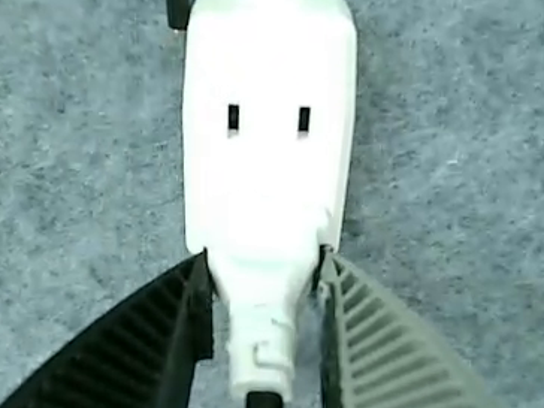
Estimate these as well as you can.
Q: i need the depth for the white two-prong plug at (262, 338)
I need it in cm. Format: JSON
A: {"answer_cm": 11.7}
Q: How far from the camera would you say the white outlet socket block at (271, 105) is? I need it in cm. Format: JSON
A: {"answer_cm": 13.5}
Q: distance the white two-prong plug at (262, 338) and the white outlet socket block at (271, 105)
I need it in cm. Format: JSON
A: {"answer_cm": 4.7}
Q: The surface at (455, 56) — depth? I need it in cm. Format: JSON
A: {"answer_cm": 14.0}
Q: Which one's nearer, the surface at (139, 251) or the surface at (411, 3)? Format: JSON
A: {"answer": "surface at (411, 3)"}
